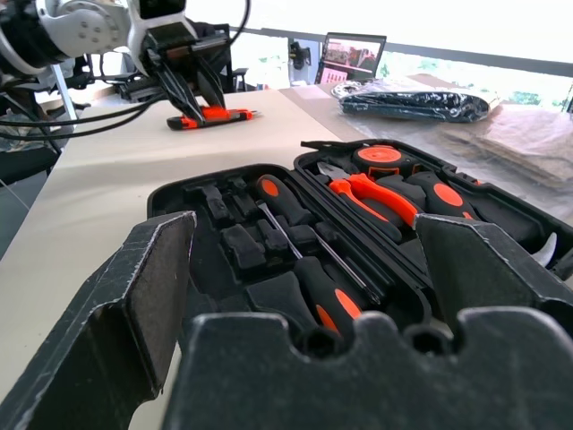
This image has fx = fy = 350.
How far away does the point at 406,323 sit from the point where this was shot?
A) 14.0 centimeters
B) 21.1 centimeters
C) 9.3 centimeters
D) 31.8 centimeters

B

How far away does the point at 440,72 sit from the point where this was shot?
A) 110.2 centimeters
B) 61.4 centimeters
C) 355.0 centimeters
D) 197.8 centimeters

A

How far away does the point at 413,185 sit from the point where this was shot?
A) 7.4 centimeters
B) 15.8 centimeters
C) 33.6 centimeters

C

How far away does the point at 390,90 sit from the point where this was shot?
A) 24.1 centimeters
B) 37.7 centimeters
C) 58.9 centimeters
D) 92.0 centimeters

C

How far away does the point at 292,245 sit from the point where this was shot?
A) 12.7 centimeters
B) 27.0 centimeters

B

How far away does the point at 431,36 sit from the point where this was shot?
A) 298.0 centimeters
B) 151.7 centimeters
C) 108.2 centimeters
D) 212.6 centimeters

C

